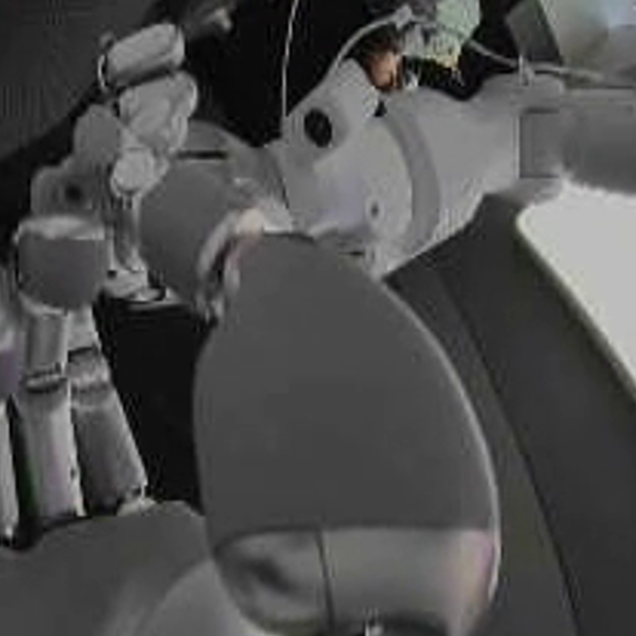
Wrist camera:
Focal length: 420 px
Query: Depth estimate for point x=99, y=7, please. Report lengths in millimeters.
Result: 374
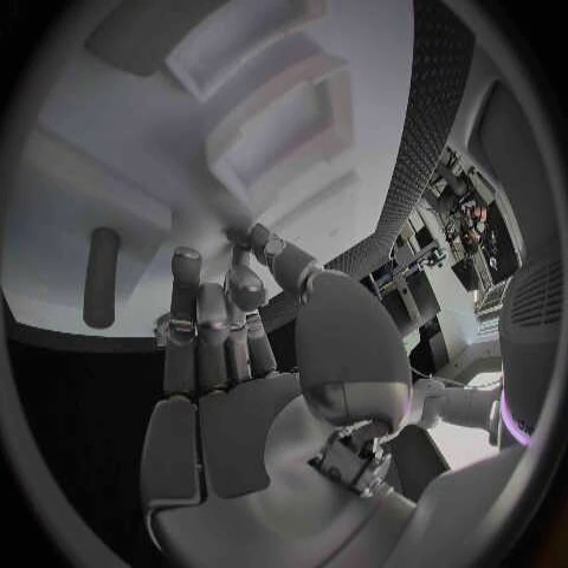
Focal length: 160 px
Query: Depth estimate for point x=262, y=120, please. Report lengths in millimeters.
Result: 60
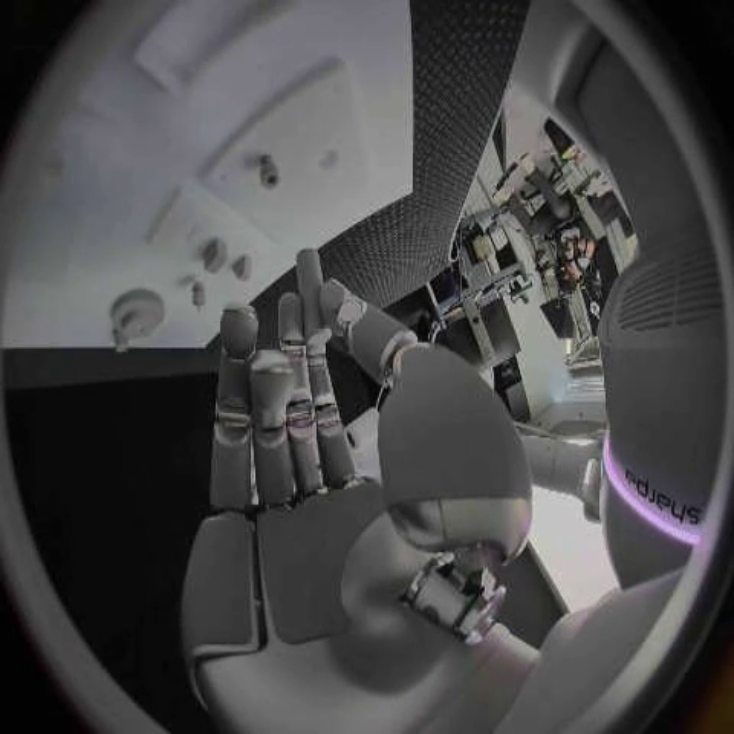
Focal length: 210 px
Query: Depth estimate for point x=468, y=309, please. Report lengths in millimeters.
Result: 1128
